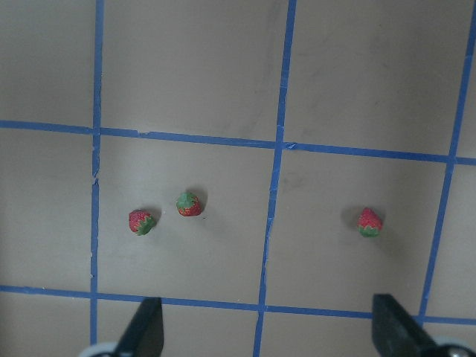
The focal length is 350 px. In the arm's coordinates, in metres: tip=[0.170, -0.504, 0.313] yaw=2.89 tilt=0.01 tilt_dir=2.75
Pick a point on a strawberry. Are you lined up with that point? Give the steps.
Strawberry: at (187, 202)
Spot straight below the gripper: (247, 197)
Error right in the picture ≈ -0.078 m
Error up in the picture ≈ -0.001 m
Picture right, in the arm's axes = (cos(yaw), sin(yaw)) = (cos(2.89), sin(2.89)) = (-0.969, 0.249)
Picture up, in the arm's axes = (-sin(yaw), cos(yaw)) = (-0.249, -0.969)
Move = error right × picture right + error up × picture up = -0.078 × (-0.969, 0.249) + (-0.001) × (-0.249, -0.969) = (0.076, -0.018) m
Target = tip + move = (0.170, -0.504) + (0.076, -0.018) = (0.246, -0.522) m
Distance to move = √(0.076² + (-0.018)²) = 0.078 m
Lined up (within 0.02 m)? 0.078 ≥ 0.02, so no
